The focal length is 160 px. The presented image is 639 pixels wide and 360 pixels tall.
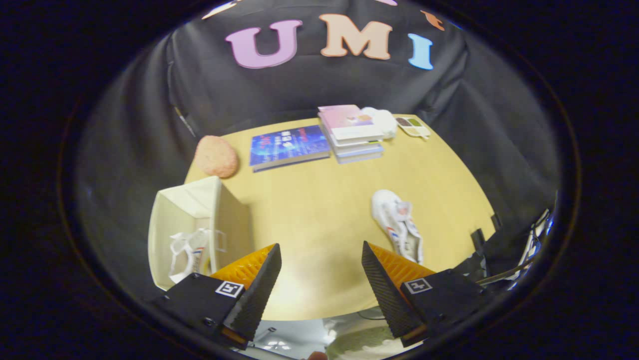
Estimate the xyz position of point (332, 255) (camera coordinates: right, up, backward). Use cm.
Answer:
(2.2, -17.9, -34.1)

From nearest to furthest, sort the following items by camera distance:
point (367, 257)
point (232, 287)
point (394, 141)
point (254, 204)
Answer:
point (232, 287), point (367, 257), point (254, 204), point (394, 141)

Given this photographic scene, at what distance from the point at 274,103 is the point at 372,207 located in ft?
2.260

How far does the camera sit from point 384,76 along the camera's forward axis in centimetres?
60.5

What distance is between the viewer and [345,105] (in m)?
0.601

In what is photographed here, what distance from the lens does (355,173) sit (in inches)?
19.78

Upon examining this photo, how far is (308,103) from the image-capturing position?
71.2 centimetres

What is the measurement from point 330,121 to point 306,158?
169mm

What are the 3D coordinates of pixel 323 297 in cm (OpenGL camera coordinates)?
(0.2, -27.1, -27.3)

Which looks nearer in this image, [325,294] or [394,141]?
[325,294]

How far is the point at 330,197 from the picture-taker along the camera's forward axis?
1.464 feet

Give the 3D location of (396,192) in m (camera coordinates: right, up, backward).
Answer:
(0.216, -0.023, -0.450)

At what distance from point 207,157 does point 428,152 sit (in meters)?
0.835

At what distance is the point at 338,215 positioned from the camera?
0.410m

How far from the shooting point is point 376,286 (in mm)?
94

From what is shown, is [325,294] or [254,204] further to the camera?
[254,204]

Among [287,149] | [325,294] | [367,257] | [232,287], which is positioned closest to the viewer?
[232,287]

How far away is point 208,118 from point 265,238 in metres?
0.744

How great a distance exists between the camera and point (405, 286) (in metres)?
0.064

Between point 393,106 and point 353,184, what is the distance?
656 millimetres

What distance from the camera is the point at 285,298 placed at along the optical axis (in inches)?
10.58

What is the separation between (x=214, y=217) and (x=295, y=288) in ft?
0.780

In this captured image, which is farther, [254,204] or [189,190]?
[254,204]
